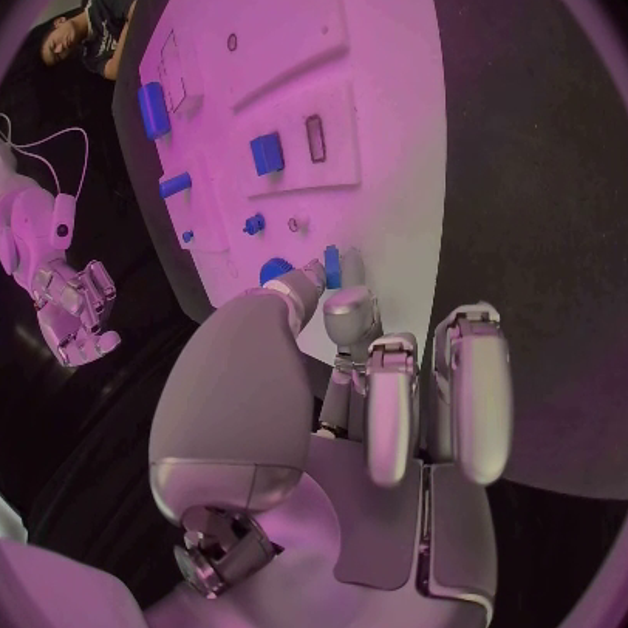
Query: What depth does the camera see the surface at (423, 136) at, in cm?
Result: Depth: 9cm.
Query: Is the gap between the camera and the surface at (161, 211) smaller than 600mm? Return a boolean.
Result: true
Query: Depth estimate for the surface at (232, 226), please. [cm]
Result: 23cm.
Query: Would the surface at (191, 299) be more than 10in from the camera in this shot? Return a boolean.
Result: true
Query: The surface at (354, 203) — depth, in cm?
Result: About 14cm from the camera.
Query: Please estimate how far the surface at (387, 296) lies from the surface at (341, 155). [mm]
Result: Around 91mm, point to point.
